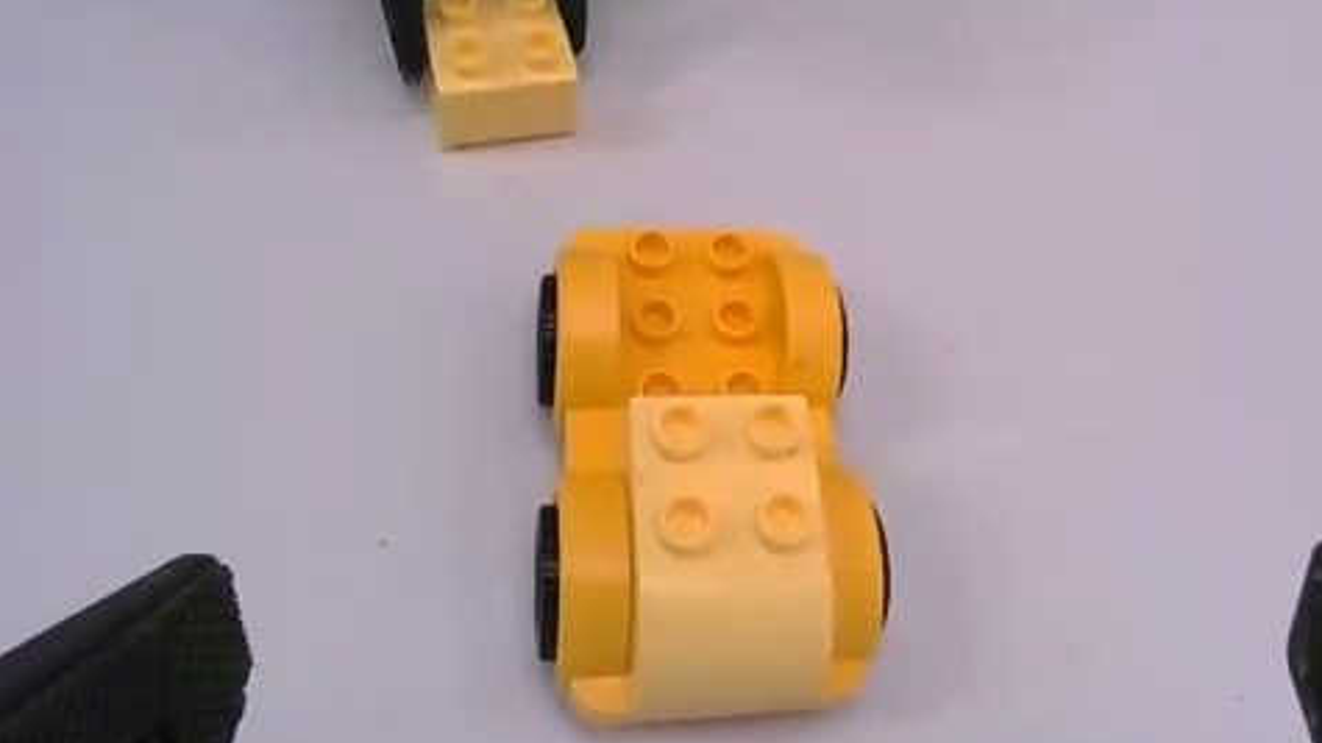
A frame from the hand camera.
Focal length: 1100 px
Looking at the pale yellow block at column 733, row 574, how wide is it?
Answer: Approximately 3.2 centimeters.
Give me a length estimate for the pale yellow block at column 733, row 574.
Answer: Roughly 5.2 centimeters at its longest.
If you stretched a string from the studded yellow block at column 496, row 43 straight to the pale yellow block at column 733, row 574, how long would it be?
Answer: Close to 13.5 centimeters.
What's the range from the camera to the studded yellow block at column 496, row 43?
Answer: I'd say 25.0 centimeters.
